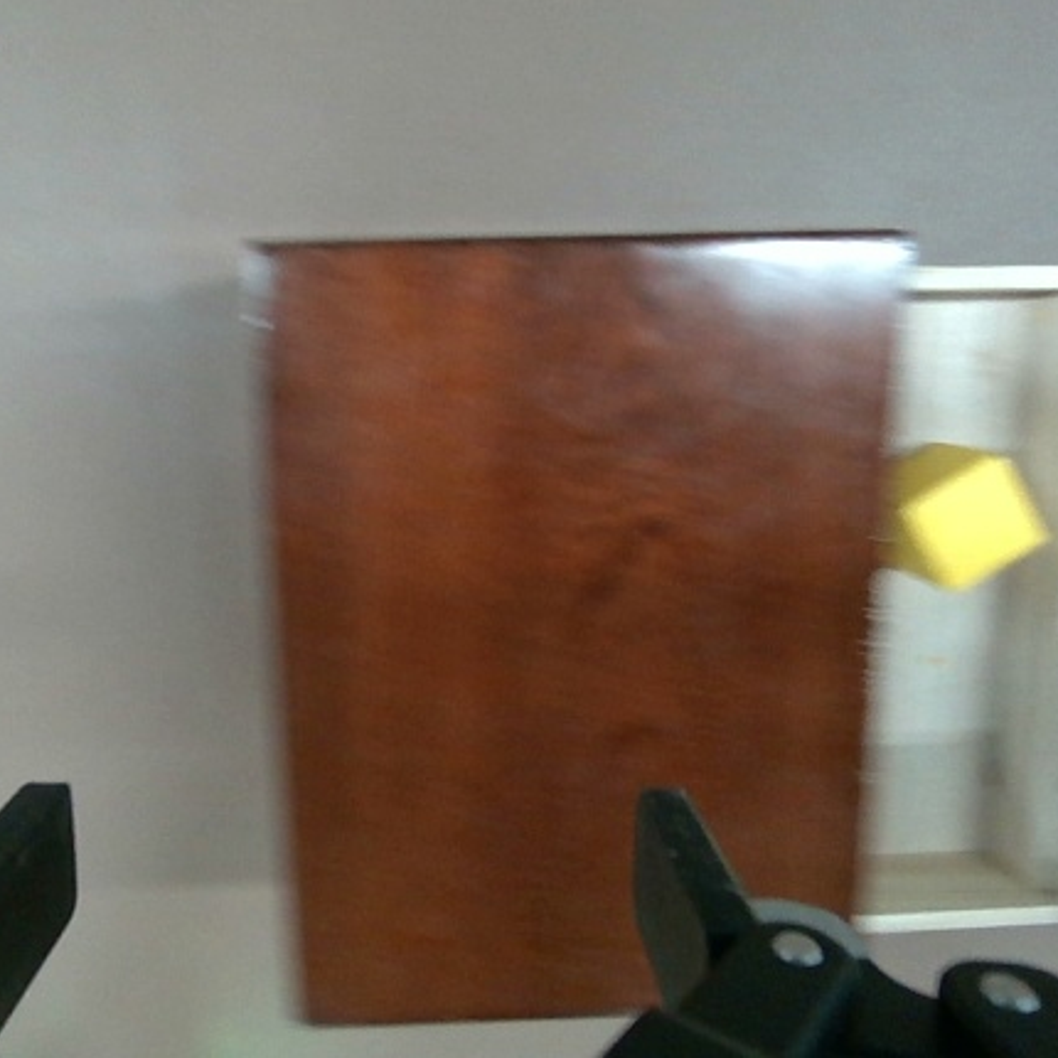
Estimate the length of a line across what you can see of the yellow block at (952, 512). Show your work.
Actual size ≈ 7.1 cm
Endpoints: (920, 448), (985, 578)
Size in the image = √((985 − 920)² + (578 − 448)²) = 145 px
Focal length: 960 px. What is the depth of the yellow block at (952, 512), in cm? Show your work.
Depth = focal length × actual size / size in the image = 960 × 7.1 / 145 = 47.0 cm
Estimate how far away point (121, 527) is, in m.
0.597
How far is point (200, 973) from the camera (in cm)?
65.1
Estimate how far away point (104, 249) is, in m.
0.568
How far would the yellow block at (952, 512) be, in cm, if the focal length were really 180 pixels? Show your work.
Depth = focal length × actual size / size in the image = 180 × 7.1 / 145 = 8.8 cm
